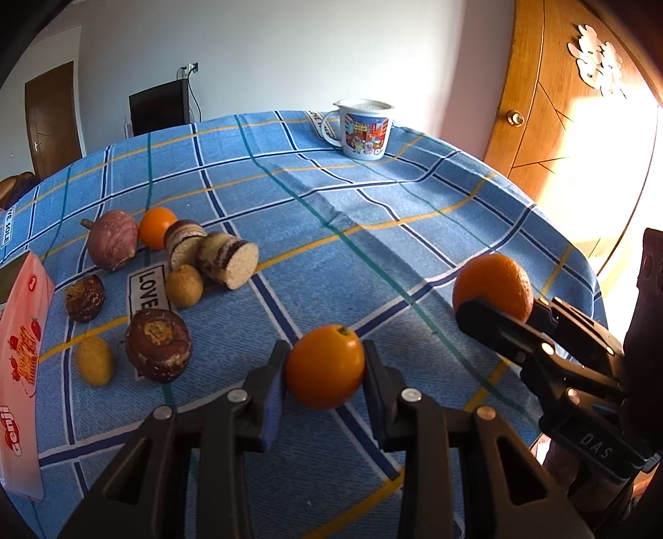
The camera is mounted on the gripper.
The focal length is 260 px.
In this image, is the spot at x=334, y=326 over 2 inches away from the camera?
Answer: Yes.
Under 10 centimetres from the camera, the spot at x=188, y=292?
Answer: No.
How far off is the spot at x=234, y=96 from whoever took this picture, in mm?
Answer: 1081
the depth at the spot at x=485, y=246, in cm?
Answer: 23.4
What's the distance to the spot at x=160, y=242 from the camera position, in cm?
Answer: 17.3
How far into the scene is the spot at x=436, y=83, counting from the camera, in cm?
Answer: 70.8
